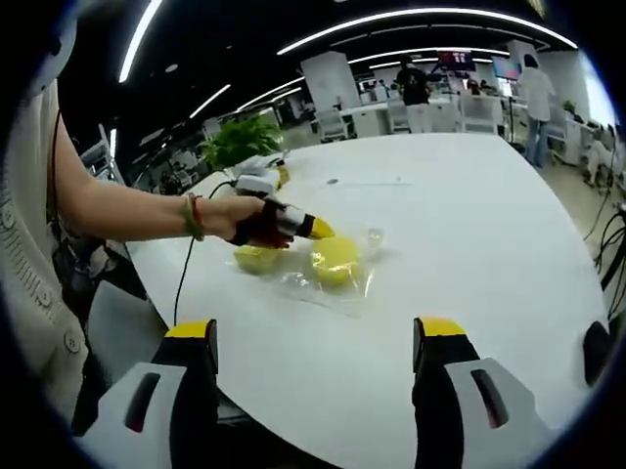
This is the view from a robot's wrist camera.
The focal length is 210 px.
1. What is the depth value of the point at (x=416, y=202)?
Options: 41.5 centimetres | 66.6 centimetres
41.5 centimetres
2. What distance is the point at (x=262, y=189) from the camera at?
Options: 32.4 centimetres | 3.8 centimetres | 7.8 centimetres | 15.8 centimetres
32.4 centimetres
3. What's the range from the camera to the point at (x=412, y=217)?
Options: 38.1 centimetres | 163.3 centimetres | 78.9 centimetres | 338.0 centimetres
38.1 centimetres
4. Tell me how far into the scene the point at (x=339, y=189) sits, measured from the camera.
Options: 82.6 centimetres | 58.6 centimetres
58.6 centimetres
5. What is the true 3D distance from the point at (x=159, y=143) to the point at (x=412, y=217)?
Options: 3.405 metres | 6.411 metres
6.411 metres
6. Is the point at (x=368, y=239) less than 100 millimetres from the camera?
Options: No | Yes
No
